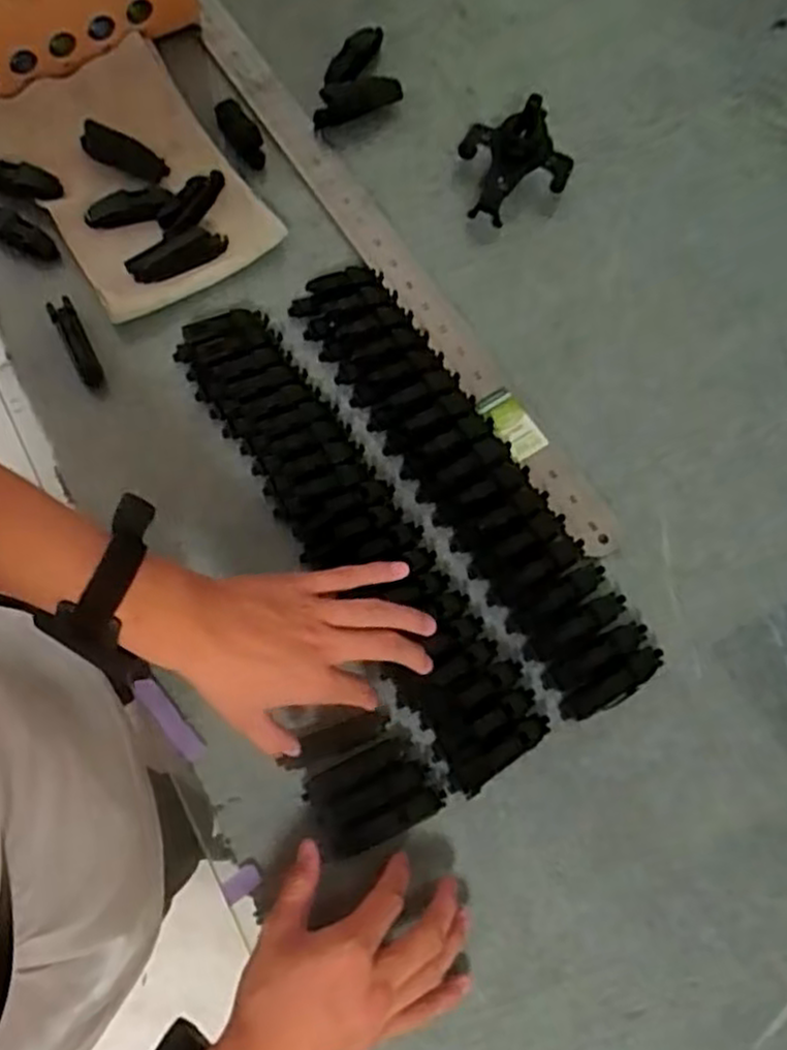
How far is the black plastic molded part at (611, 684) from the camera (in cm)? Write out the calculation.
Edges: (561, 718), (662, 656)
Actual size ~ 8.3 cm
Size in the image = sqrt((662 - 561)**2 + (718 - 656)**2) = 119 px
Focal length ~ 750 px
Distance from the camera = focal length * actual size / size in the image = 750 * 8.3 / 119 = 52.3 cm
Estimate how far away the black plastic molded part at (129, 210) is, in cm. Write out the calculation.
Edges: (84, 215), (173, 197)
Actual size ~ 7.9 cm
Size in the image = sqrt((173 - 84)**2 + (215 - 197)**2) = 91 px
Distance from the camera = focal length * actual size / size in the image = 750 * 7.9 / 91 = 65.1 cm
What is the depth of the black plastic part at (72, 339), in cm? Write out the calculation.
Edges: (57, 303), (101, 391)
Actual size ~ 8.2 cm
Size in the image = sqrt((101 - 57)**2 + (391 - 303)**2) = 98 px
Distance from the camera = focal length * actual size / size in the image = 750 * 8.2 / 98 = 62.8 cm
